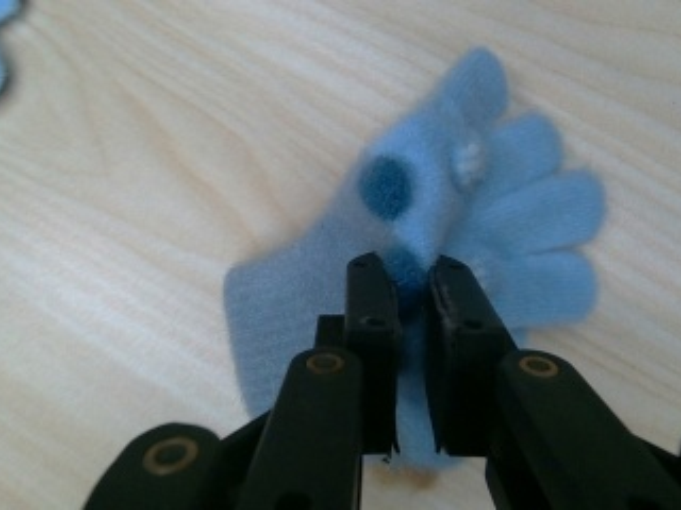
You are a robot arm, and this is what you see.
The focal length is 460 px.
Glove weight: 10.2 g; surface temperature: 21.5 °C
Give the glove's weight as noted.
10.2 g

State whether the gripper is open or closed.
Partly open

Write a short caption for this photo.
Black gripper over a dotted blue glove

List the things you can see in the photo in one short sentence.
A blue knitted glove with dots, a black gripper, a light wood-grain surface and part of a blue object at the top left edge are in view.

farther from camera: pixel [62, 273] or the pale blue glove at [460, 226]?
Pixel [62, 273]

